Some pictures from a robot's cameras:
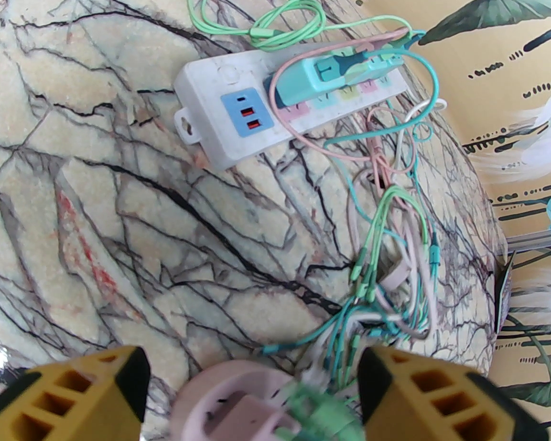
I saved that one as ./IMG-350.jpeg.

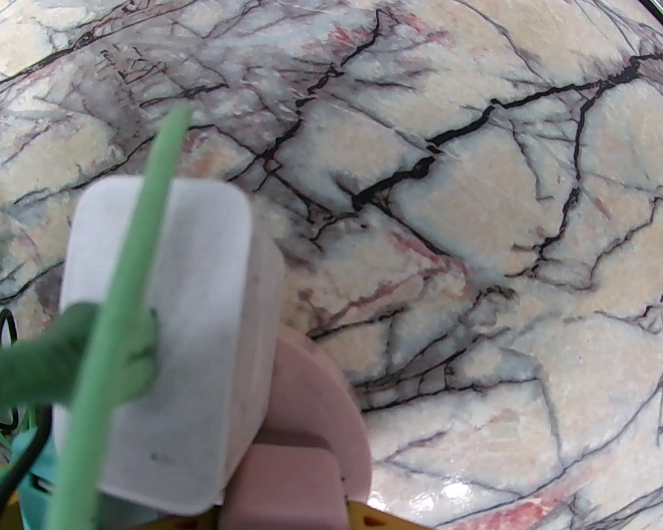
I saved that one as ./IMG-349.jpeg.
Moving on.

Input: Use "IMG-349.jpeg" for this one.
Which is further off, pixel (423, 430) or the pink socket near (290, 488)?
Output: I'd go with pixel (423, 430).
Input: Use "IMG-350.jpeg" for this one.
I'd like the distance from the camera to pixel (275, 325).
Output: Its depth is about 23.8 cm.
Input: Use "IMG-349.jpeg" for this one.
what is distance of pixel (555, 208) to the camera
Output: The camera is 15.0 cm from pixel (555, 208).
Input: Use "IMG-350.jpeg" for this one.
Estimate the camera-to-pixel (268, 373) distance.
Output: Roughly 19.6 cm.
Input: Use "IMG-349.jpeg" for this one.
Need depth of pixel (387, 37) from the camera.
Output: Somewhere near 15.5 cm.
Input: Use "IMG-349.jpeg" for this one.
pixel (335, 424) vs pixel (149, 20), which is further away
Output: Pixel (149, 20) is the farther one.
